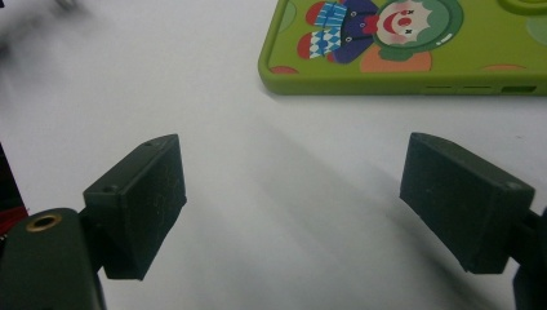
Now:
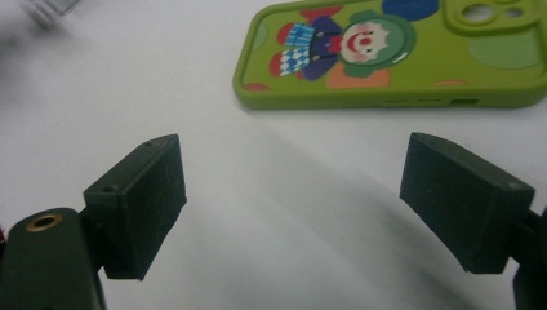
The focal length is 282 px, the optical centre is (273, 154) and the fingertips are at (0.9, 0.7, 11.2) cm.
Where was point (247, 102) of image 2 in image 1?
[273, 86]
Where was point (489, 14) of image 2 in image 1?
out of view
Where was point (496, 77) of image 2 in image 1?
out of view
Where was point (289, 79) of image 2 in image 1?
[319, 62]
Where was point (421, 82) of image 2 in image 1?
[468, 66]
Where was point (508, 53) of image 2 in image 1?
out of view
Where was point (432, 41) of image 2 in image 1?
[483, 21]
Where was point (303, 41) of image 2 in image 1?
[335, 22]
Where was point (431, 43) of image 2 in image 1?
[481, 22]
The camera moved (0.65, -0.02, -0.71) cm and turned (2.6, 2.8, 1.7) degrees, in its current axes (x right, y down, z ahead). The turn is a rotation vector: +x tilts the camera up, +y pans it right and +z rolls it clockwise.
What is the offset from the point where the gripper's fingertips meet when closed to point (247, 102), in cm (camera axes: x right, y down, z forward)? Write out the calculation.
Same point in image 1: (273, 86)
Lens distortion: small, but the shift is too small to rely on once the turn is undone
Estimated depth ≈ 15.9 cm
Right of the camera = (x - centre x) × depth / focal length = (247 - 273) × 15.9 / 282 = -1.5 cm
Down from the camera = (y - centre y) × depth / focal length = (102 - 154) × 15.9 / 282 = -2.9 cm
Offset = (right, down, depth) - fingertips = (-1.5, -2.9, 15.9) - (0.9, 0.7, 11.2) = (-2.4, -3.6, 4.7) cm
Would the fingertips close on that exact spot? no
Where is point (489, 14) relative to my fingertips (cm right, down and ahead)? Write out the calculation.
Same point in image 1: out of view, so can't triangulate
Estimated depth ≈ 13.6 cm
Right of the camera ≈ 10.6 cm
Down from the camera ≈ -6.8 cm
Offset = (right, down, depth) - fingertips = (10.6, -6.8, 13.6) - (0.9, 0.7, 11.2) = (9.7, -7.5, 2.4) cm
Would the fingertips close on that exact spot? no
